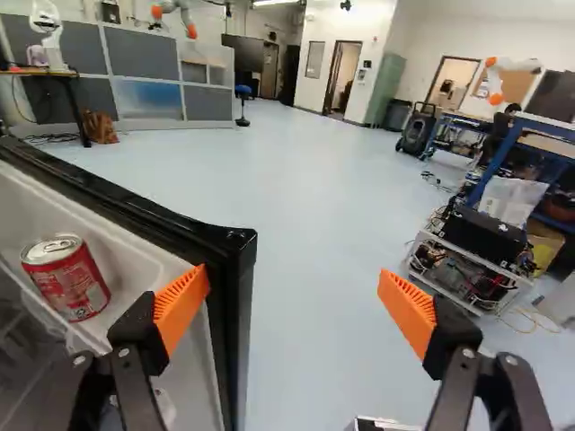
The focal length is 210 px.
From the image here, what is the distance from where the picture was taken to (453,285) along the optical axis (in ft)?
3.934

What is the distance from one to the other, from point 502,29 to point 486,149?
460.9 centimetres

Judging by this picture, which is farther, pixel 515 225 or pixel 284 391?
pixel 515 225

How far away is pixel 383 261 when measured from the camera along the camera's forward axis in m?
1.483

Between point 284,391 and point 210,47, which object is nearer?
point 284,391

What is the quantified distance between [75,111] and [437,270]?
3.634 metres

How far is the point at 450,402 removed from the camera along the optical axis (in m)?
0.082

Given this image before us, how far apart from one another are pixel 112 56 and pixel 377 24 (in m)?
6.011

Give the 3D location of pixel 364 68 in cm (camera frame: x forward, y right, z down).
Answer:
(588.4, 187.2, -432.2)

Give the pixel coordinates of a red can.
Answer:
(69, 276)

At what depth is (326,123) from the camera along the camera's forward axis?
6.230m

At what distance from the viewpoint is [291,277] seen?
123.4 centimetres

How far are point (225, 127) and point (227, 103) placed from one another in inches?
15.94

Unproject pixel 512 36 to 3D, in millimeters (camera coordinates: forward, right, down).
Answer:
(4614, 4945, -4324)

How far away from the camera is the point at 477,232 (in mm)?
1011

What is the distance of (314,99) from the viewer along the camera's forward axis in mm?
7249

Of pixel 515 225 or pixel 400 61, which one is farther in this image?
pixel 400 61

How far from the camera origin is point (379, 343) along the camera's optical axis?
38.84 inches
